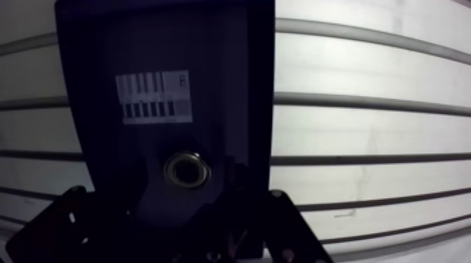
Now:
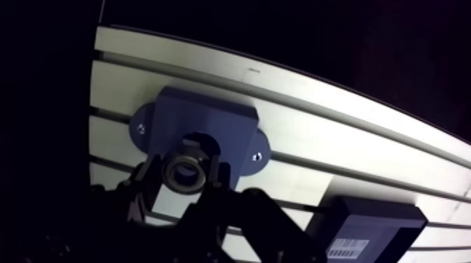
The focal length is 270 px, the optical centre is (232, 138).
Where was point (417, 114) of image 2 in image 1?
out of view
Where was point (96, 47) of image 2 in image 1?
out of view
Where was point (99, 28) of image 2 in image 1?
out of view
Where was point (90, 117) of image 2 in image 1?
out of view
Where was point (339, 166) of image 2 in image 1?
out of view
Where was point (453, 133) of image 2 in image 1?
out of view
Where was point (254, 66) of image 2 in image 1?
out of view
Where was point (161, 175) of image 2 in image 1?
moved
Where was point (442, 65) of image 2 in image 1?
out of view
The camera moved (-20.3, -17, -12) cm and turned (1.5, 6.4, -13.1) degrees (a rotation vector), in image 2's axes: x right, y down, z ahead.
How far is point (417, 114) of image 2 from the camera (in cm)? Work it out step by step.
Match in image 1: out of view, so can't triangulate
Depth by eye ≈ 22.0 cm
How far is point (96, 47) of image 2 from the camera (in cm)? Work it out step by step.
Match in image 1: out of view, so can't triangulate
Depth by eye ≈ 18.8 cm
